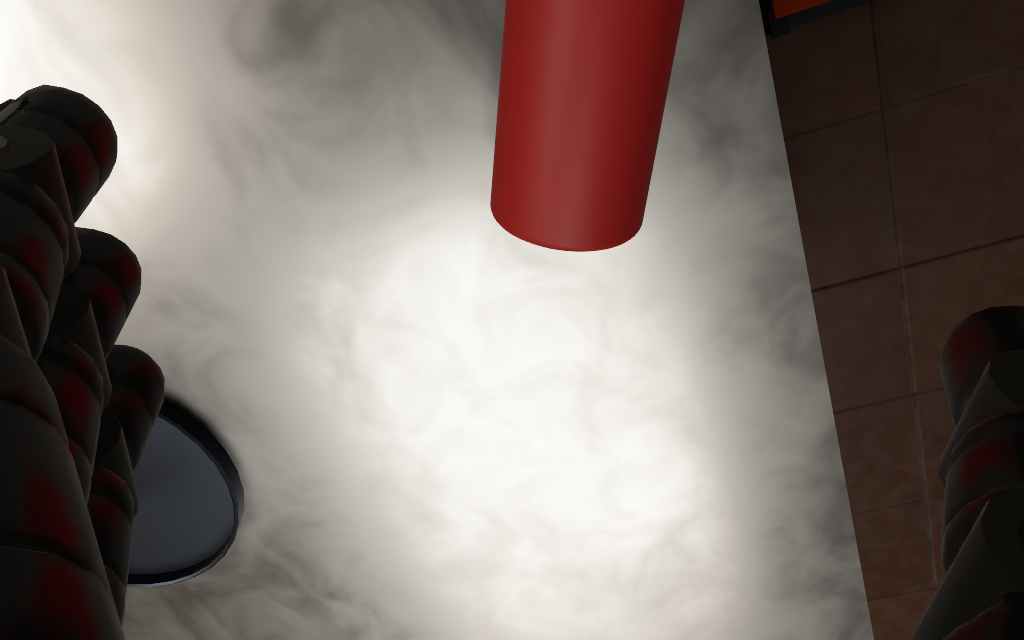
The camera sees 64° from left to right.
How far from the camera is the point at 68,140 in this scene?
10.9cm

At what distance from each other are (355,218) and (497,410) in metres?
0.14

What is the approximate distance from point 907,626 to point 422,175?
203.1 centimetres

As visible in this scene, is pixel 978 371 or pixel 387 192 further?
pixel 387 192

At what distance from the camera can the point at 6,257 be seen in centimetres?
8.2

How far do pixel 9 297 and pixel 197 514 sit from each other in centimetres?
51.1

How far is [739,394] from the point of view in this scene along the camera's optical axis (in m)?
0.47

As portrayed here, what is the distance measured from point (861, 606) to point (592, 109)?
0.44 metres

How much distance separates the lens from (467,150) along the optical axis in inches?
15.65

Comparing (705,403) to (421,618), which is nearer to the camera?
(705,403)

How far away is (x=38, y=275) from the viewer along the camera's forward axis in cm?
8.6

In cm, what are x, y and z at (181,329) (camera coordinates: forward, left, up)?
(46.2, 18.7, -0.5)

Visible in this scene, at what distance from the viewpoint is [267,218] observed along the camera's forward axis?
1.384 feet

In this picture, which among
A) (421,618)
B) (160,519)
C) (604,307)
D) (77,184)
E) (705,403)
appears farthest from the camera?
(421,618)

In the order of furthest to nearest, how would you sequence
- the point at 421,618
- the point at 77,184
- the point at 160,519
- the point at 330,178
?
the point at 421,618 → the point at 160,519 → the point at 330,178 → the point at 77,184

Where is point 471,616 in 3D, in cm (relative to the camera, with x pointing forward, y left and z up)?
(59.4, 2.9, -21.5)

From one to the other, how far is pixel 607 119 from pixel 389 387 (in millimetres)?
229

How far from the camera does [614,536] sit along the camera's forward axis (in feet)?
1.78

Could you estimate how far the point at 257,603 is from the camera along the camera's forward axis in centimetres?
59.4

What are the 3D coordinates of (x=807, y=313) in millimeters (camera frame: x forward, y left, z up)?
(442, -160, 4)

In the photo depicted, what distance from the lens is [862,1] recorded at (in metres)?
1.17

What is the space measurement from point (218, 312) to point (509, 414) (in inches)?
6.92

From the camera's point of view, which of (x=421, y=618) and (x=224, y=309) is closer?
(x=224, y=309)
